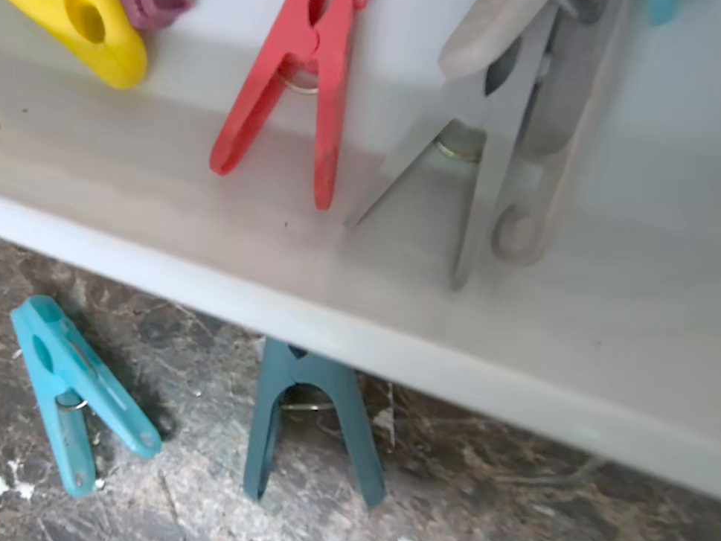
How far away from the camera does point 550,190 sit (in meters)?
0.118

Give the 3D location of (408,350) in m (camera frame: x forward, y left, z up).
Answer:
(0.066, -0.005, -0.010)

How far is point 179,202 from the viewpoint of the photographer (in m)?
0.124

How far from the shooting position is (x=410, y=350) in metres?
0.066

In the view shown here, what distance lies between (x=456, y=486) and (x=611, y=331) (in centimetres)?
4.8

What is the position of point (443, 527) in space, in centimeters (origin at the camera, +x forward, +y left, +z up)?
(13.2, -2.0, -6.2)

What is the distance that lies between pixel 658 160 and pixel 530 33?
38mm

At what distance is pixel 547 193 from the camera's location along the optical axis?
118 mm

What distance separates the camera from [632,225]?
0.418 ft

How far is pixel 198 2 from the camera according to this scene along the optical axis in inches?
5.12

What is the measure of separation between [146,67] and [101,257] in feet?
0.272

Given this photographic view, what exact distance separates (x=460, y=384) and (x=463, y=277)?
5.8 cm

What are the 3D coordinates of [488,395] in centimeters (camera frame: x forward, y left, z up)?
(6.6, -1.5, -1.4)

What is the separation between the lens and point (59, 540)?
0.136 meters

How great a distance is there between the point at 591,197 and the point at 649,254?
0.052ft

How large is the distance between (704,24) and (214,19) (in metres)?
0.104

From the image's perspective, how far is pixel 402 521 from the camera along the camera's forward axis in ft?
0.433

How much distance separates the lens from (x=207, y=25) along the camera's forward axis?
0.427 ft
